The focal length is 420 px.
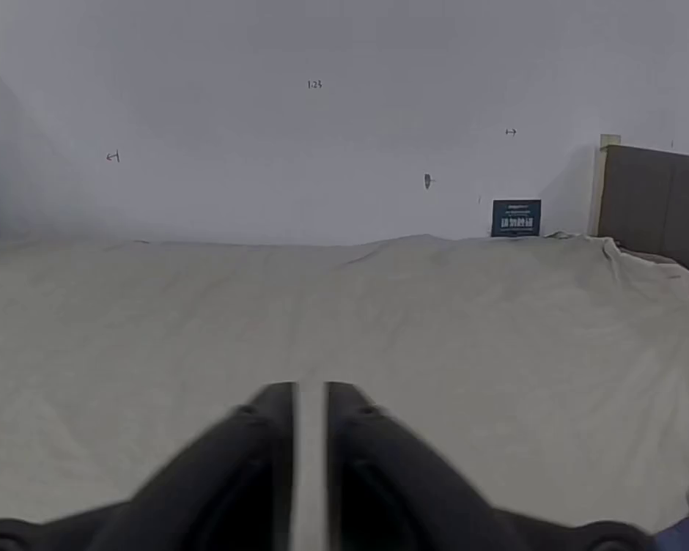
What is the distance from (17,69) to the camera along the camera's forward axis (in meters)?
0.985

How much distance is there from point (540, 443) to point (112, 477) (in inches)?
18.71

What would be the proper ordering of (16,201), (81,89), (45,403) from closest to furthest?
1. (45,403)
2. (81,89)
3. (16,201)

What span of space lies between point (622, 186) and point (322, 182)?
2.982 ft

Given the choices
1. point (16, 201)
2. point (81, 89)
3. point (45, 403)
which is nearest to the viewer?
point (45, 403)

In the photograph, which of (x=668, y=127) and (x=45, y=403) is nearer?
(x=45, y=403)

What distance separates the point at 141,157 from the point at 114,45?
37.2 centimetres

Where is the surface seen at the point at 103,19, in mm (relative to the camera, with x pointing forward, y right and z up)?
(964, -745, 774)

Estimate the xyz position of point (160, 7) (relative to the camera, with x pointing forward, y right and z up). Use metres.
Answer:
(0.972, -0.546, 0.786)

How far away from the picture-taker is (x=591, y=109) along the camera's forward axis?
1.167 meters

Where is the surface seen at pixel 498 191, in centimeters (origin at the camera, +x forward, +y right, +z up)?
(124.4, 49.2, 25.2)

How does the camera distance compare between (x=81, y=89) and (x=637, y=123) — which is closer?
(x=81, y=89)

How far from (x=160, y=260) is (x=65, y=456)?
688 millimetres

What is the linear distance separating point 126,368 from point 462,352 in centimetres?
50.5

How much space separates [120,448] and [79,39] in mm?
1242

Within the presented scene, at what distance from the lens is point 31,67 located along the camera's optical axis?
99.0 centimetres

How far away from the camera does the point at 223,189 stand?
3.887 ft

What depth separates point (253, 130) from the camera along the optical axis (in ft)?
3.708

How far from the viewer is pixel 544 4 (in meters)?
1.035

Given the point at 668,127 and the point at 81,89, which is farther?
the point at 668,127

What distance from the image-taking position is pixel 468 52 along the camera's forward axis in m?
1.086

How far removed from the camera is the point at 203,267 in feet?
3.178

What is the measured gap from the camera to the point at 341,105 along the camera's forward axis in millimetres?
1122
